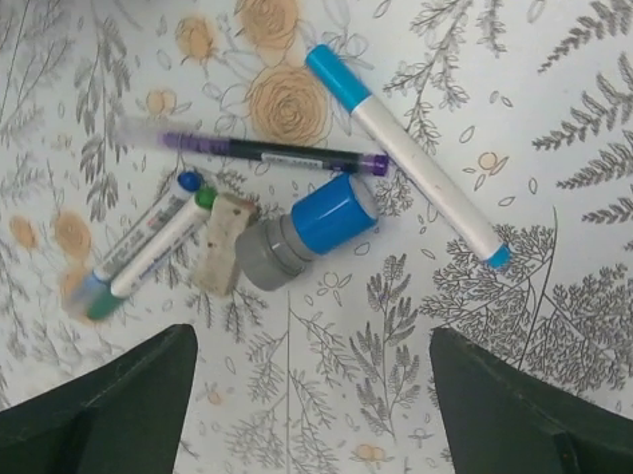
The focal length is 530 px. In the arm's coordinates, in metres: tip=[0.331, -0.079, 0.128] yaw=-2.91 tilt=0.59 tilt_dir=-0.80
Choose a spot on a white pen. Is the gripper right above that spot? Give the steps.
White pen: pixel (337, 78)
Spot straight below the gripper: (393, 230)
Offset right in the image ≈ -0.025 m
Offset up in the image ≈ 0.068 m
Image right, in the arm's axes = (cos(yaw), sin(yaw)) = (cos(-2.91), sin(-2.91)) = (-0.973, -0.230)
Image up, in the arm's axes = (-sin(yaw), cos(yaw)) = (0.230, -0.973)
Move = offset right × image right + offset up × image up = -0.025 × (-0.973, -0.230) + 0.068 × (0.230, -0.973) = (0.040, -0.060) m
Target = tip + move = (0.331, -0.079) + (0.040, -0.060) = (0.371, -0.139) m
Length of the move = √(0.040² + (-0.060)²) = 0.072 m
Lined up (within 0.02 m)? 0.072 ≥ 0.02, so no
